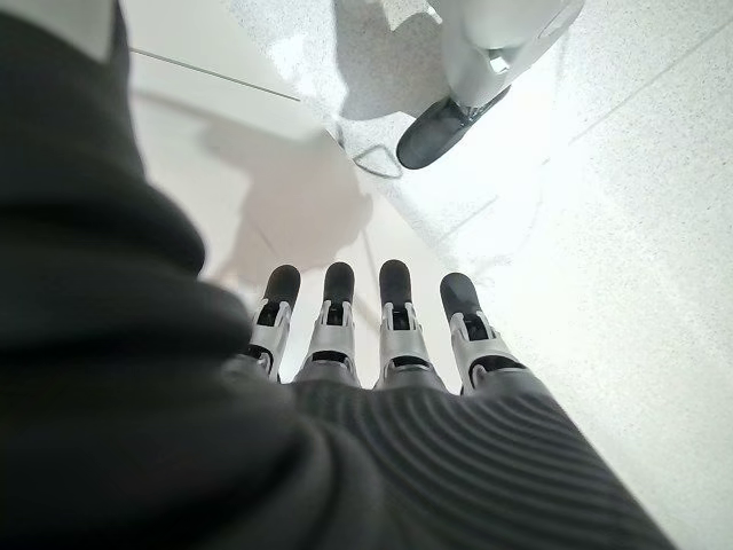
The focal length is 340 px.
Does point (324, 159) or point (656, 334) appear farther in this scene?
point (656, 334)

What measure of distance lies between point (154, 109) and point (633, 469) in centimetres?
89.9

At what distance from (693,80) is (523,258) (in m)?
0.303

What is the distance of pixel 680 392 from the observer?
0.561 m

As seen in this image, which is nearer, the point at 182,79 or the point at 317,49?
the point at 182,79

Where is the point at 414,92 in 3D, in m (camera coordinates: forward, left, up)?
(0.506, -0.113, 0.278)

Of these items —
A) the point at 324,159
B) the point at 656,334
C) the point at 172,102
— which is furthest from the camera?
the point at 656,334

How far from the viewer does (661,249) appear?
1.639 feet

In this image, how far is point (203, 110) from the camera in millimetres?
224

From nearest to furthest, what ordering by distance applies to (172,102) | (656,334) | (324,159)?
(172,102) → (324,159) → (656,334)

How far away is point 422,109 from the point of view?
0.511m

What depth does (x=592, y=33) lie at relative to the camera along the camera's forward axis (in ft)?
1.428

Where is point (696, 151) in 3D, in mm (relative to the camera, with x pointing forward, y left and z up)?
(450, -486, 173)

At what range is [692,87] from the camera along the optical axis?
42.8 cm

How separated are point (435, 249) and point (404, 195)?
0.344 feet

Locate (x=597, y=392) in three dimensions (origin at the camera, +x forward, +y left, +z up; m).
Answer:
(0.593, -0.452, -0.197)

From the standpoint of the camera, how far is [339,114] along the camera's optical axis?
21.11 inches

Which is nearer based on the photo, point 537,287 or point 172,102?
point 172,102

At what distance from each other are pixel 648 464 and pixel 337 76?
0.868 meters

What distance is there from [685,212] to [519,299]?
249 millimetres

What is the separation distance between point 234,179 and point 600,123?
20.56 inches

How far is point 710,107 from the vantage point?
0.429 metres

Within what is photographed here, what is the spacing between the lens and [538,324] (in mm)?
578
